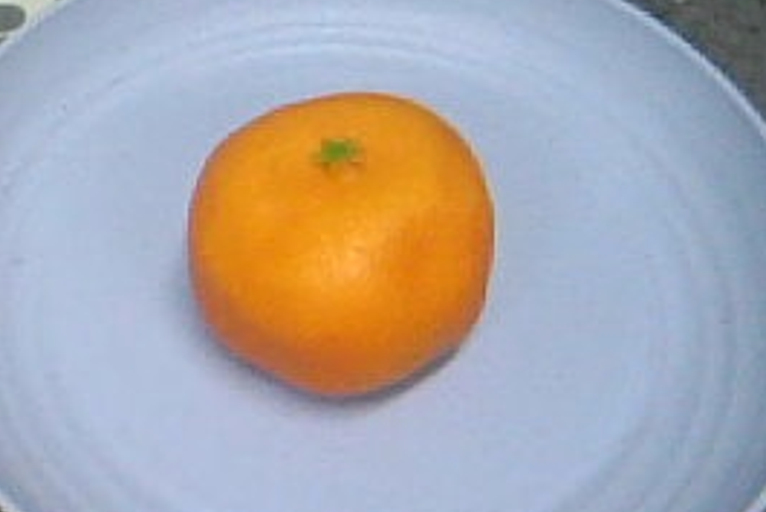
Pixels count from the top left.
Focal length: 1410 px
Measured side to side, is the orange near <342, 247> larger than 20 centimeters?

no

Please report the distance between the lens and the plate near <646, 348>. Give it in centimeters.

35.8 centimeters

